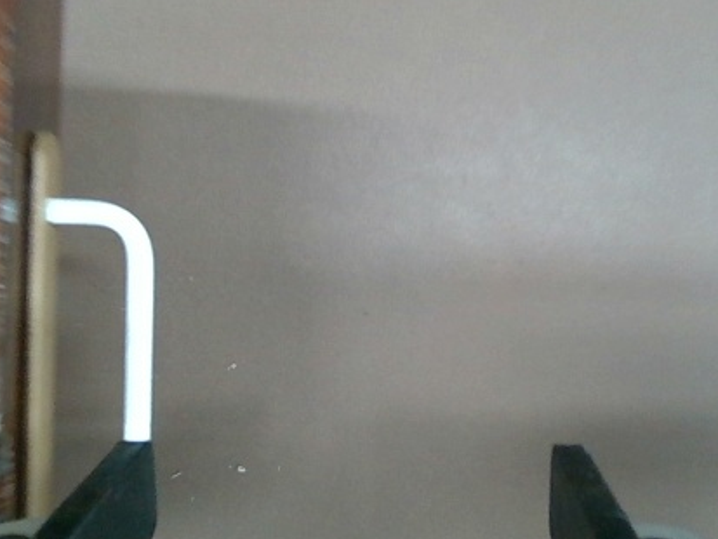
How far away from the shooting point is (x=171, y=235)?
1.179 feet

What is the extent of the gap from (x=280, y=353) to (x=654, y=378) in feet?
0.754

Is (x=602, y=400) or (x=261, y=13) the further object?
(x=602, y=400)

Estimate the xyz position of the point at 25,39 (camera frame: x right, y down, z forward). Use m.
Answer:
(-0.079, -0.055, 0.160)

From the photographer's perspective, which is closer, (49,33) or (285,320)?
(49,33)

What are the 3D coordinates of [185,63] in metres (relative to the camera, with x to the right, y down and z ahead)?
(-0.092, -0.110, 0.357)

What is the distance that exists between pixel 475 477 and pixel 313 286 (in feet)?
0.476

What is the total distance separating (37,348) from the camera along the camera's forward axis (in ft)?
0.524

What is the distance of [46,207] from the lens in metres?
0.167

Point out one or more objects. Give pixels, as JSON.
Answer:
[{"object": "handle bar", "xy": [139, 322]}]

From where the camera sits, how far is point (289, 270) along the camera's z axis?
371 mm

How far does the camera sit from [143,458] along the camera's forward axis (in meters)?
0.151

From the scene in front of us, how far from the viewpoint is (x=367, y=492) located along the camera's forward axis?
38.2 centimetres

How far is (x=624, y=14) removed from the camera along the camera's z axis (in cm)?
40.1

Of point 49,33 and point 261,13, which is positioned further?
point 261,13

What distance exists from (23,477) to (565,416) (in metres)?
0.318

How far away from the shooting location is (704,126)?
0.414 metres

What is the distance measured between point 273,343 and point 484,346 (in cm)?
12.0
